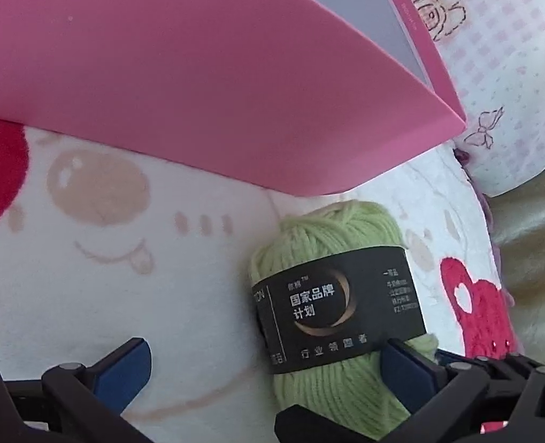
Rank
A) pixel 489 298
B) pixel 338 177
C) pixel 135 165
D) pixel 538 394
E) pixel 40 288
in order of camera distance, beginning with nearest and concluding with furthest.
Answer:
pixel 538 394 < pixel 40 288 < pixel 135 165 < pixel 338 177 < pixel 489 298

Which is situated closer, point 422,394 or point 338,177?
point 422,394

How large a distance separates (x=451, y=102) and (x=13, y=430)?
0.230 meters

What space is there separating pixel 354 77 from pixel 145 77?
0.081 meters

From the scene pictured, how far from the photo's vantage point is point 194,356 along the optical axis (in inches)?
6.43

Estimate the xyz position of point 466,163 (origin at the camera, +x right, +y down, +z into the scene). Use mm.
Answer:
(290, -90, 544)

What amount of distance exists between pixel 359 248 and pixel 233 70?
0.282 feet

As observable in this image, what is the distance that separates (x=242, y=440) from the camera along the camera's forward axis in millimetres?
159

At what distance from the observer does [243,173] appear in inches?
8.42

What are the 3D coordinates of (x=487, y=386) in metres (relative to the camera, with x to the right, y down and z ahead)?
(0.053, 0.039, 0.081)

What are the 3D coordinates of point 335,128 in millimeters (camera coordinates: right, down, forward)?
(29, -44, 182)

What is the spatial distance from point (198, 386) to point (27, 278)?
0.084 m

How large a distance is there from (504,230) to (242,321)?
0.768 m

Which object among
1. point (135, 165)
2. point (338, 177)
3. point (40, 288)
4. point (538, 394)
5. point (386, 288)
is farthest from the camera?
point (338, 177)

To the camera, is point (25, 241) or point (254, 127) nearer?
point (25, 241)

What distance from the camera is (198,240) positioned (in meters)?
0.189

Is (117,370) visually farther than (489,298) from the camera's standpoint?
No

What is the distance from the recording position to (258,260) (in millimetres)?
184

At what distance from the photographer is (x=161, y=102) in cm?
15.3

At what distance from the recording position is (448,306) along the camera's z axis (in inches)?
12.94

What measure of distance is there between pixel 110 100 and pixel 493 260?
0.483m

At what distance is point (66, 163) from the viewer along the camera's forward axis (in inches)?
6.18

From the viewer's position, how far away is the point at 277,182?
228 millimetres
